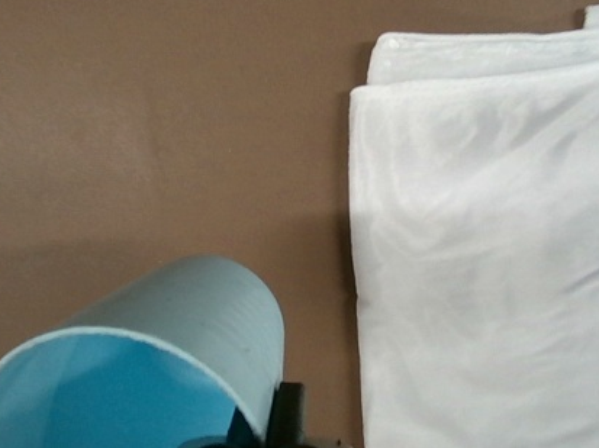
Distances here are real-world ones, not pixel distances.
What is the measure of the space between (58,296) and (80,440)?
0.181 m

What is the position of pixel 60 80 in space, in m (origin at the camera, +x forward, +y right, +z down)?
(0.310, -0.131, -0.079)

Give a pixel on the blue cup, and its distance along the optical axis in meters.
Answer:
[129, 403], 0.188 meters

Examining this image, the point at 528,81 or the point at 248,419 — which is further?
the point at 528,81

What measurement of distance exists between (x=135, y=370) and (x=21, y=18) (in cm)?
21.7

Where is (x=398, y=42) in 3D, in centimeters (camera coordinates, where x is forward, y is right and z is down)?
(29.5, 5.2, -9.5)

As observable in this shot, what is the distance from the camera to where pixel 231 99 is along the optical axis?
0.310 metres

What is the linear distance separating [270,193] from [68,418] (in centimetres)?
17.8

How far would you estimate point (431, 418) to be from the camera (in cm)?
32.7

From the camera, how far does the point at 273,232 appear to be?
0.321 meters

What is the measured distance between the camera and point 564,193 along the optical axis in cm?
30.8

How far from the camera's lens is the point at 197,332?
0.129 m

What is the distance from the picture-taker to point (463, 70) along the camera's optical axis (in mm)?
300

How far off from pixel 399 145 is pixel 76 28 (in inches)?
7.34

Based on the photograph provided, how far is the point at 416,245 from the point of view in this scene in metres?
0.312

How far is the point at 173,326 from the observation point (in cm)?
12.7

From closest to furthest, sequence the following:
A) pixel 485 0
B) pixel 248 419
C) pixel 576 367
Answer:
pixel 248 419
pixel 485 0
pixel 576 367

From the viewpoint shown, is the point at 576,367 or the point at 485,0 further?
the point at 576,367
